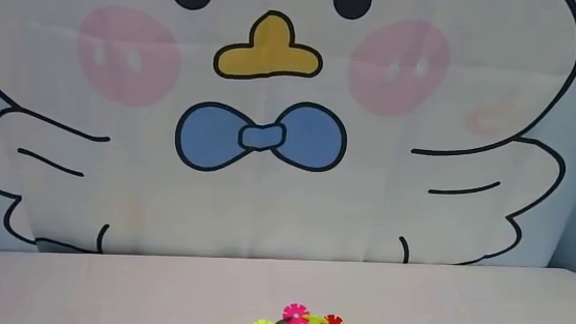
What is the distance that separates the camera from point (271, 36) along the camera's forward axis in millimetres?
594

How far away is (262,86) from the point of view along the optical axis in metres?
0.621

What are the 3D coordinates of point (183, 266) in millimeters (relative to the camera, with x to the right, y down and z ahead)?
(-156, 169, 719)

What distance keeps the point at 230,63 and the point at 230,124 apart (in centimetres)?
8.6

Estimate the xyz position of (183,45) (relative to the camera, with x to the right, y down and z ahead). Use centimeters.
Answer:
(-11.5, -13.8, 57.4)

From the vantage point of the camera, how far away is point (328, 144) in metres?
0.657

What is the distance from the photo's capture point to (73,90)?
598 millimetres

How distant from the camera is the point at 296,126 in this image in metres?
0.657

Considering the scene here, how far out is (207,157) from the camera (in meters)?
0.655

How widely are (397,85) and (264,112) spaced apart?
0.162 m

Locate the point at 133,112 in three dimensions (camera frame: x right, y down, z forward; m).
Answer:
(-0.186, -0.065, 0.614)

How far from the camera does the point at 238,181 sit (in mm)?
685

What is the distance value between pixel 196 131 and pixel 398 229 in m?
0.330

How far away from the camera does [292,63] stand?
61.4 cm

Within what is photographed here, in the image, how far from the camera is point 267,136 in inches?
25.88
